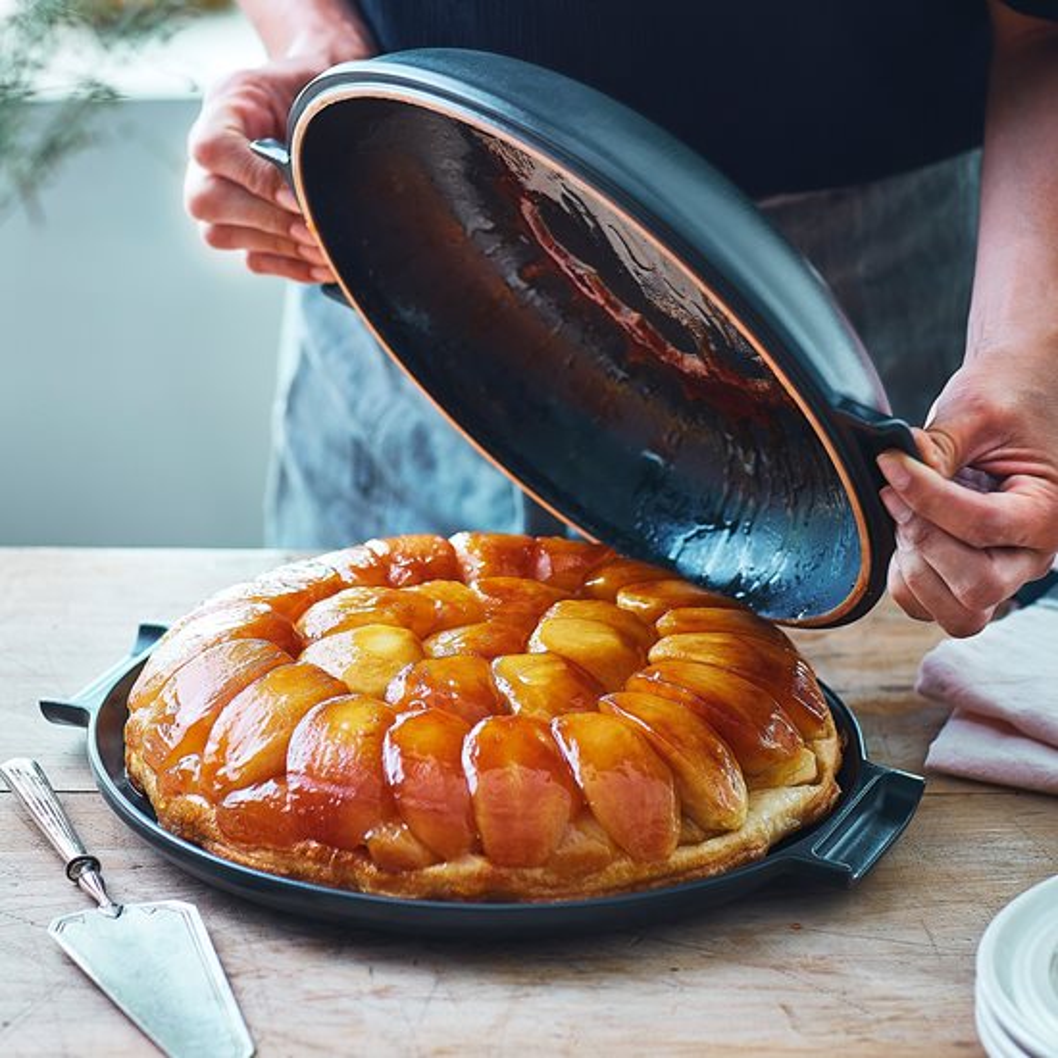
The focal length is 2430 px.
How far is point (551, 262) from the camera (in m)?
1.050
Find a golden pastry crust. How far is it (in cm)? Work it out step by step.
Location: (483, 724)
Edges: (131, 712), (835, 735)
Size in the image = sqrt((835 - 131)^2 + (735 - 712)^2) = 704 px
Real size: about 27.8 cm
Depth = focal length * real size / size in the image = 2430 * 27.8 / 704 = 96.0 cm
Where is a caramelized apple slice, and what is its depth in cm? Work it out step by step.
Location: (756, 670)
Edges: (668, 635), (828, 710)
Size in the image = sqrt((828 - 668)^2 + (710 - 635)^2) = 177 px
Real size: about 7.4 cm
Depth = focal length * real size / size in the image = 2430 * 7.4 / 177 = 101.6 cm
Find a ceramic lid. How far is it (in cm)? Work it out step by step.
Location: (603, 322)
Edges: (326, 74), (880, 570)
Size in the image = sqrt((880 - 326)^2 + (570 - 74)^2) = 744 px
Real size: about 31.7 cm
Depth = focal length * real size / size in the image = 2430 * 31.7 / 744 = 103.5 cm
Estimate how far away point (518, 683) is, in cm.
96.3
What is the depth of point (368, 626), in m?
1.006
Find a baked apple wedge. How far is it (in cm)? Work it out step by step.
Location: (518, 789)
Edges: (504, 716), (531, 866)
Size in the image = sqrt((531 - 504)^2 + (866 - 716)^2) = 152 px
Real size: about 5.7 cm
Depth = focal length * real size / size in the image = 2430 * 5.7 / 152 = 91.1 cm
